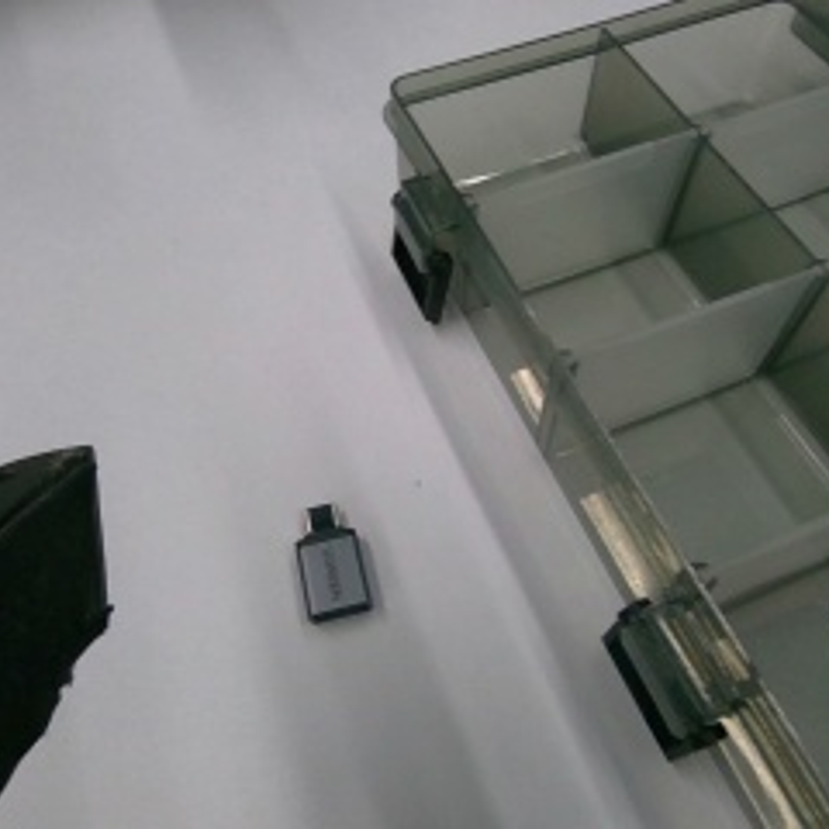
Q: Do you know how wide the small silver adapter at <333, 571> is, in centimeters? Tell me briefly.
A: In reality, the small silver adapter at <333, 571> is 1.5 centimeters wide.
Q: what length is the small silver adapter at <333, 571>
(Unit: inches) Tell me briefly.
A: The longest measurement of the small silver adapter at <333, 571> is around 1.1 inches.
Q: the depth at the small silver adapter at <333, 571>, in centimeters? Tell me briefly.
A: Along the camera's viewing axis, the small silver adapter at <333, 571> is 16.8 centimeters out.
